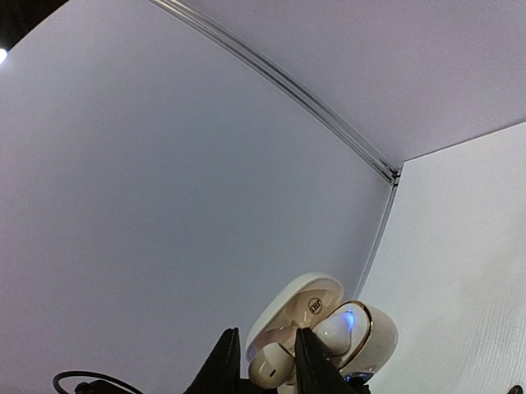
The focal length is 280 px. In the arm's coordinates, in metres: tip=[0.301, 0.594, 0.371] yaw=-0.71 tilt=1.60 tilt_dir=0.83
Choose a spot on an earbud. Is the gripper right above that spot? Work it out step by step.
Earbud: pixel (271, 368)
Where the gripper would land: (267, 340)
Error right in the picture ≈ -0.006 m
Error up in the picture ≈ -0.008 m
Picture right, in the arm's axes = (cos(yaw), sin(yaw)) = (cos(-0.71), sin(-0.71)) = (0.758, -0.652)
Picture up, in the arm's axes = (-sin(yaw), cos(yaw)) = (0.652, 0.758)
Move = error right · picture right + error up · picture up = -0.006 · (0.758, -0.652) + (-0.008) · (0.652, 0.758) = (-0.010, -0.002) m
Goal = tip + move = (0.301, 0.594) + (-0.010, -0.002) = (0.291, 0.592) m
Length of the move = √((-0.010)² + (-0.002)²) = 0.010 m
Lined up (within 0.02 m)? 0.010 < 0.02, so yes
